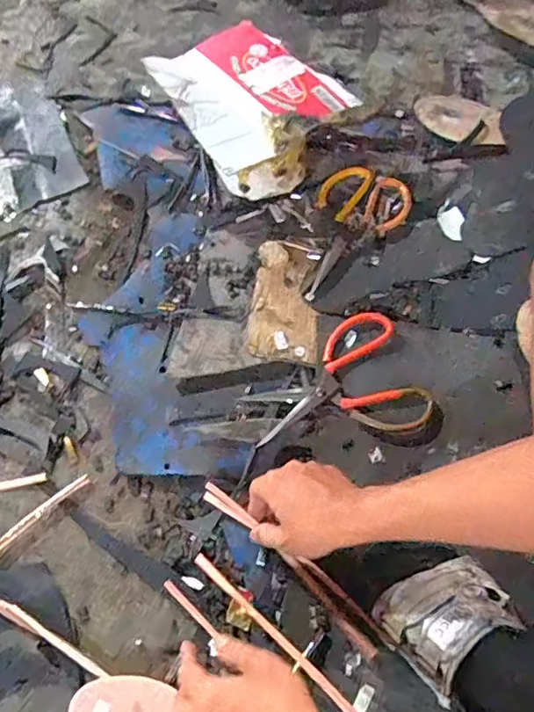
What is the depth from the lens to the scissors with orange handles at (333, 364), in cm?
59.2
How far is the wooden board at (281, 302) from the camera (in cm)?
65.5
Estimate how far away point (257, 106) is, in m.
0.66
